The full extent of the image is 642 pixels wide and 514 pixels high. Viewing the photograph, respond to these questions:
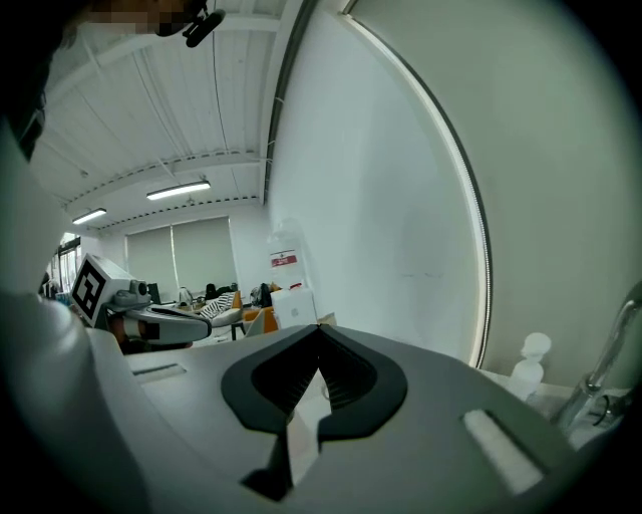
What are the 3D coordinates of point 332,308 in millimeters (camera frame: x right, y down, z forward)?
(62, 315, 810)

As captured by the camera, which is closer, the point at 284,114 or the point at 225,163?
the point at 284,114

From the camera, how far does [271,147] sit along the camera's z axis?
191.0cm

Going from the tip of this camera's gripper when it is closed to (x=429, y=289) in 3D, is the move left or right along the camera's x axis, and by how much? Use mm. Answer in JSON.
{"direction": "right", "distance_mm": 245}

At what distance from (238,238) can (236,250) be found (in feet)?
1.04

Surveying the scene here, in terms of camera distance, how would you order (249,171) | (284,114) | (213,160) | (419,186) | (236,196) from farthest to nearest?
(236,196) > (249,171) > (213,160) > (284,114) > (419,186)

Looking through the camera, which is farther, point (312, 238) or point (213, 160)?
point (213, 160)

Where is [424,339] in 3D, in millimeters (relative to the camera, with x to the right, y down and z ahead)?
(255, 216, 298)

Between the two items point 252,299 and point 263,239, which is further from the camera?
point 263,239

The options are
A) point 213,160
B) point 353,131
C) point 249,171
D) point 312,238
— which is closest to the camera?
point 353,131

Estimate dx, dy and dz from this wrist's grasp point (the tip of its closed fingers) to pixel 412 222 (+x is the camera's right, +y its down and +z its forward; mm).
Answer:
(212, -120, 200)

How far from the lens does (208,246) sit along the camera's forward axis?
136.59 inches

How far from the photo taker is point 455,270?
0.751ft

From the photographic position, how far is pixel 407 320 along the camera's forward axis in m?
0.35

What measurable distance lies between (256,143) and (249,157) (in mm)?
282

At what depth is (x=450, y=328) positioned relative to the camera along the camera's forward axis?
238 mm

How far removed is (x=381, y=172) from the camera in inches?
14.12

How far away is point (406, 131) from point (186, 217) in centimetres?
484.9

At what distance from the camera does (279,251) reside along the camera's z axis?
3.653 ft

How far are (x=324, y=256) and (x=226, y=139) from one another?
223.5 centimetres

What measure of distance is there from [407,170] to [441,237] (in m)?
0.17

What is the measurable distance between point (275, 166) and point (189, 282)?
371.6 centimetres

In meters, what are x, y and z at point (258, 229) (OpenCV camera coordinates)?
(-1.664, -0.601, 3.791)

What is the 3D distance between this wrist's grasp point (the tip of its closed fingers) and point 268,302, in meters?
2.26

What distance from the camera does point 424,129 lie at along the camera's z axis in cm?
22.0

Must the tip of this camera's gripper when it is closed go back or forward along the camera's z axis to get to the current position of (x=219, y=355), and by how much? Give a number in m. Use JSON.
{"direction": "back", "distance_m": 0.055}

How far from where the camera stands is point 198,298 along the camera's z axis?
2.95 metres
